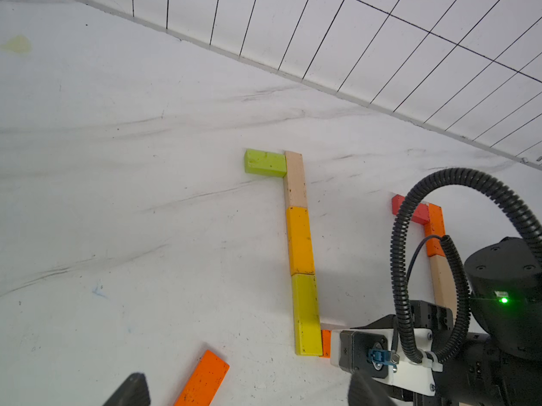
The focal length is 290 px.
- what's the real distance the loose orange block near (192, 404) to pixel (298, 48)
- 527 mm
- distance pixel (378, 270) and pixel (187, 208)
- 283 mm
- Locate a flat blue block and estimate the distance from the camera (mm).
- I can't spot any flat blue block.
